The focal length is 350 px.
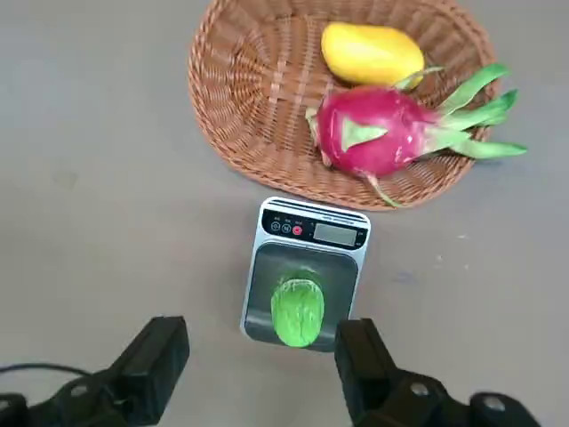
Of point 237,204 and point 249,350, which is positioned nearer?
point 237,204

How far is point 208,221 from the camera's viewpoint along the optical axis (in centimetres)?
47.9

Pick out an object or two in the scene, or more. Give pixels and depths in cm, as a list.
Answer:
- wicker basket [240,107]: 44.3 cm
- pink dragon fruit [373,133]: 32.2 cm
- white electronic scale [307,236]: 45.8 cm
- yellow-orange fruit [369,53]: 37.1 cm
- green apple [297,310]: 39.3 cm

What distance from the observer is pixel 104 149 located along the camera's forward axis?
0.47 metres

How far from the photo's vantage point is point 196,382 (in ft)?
1.72

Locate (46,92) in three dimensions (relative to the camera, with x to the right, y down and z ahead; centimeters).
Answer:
(-32.2, -16.6, 45.6)

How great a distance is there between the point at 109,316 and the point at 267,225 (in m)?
0.28

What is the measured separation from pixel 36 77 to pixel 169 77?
0.586 ft

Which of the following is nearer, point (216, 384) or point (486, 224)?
point (486, 224)

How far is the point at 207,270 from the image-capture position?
492 mm

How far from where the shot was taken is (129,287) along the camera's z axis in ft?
1.65

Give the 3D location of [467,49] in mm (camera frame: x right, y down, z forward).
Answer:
(200, -186, 378)

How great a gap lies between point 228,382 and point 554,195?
531 mm

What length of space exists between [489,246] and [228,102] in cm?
40.1

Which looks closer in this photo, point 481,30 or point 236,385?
point 481,30

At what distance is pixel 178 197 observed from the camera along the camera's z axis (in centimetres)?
47.5

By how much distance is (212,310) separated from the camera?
0.50 m

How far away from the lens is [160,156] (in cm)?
46.5
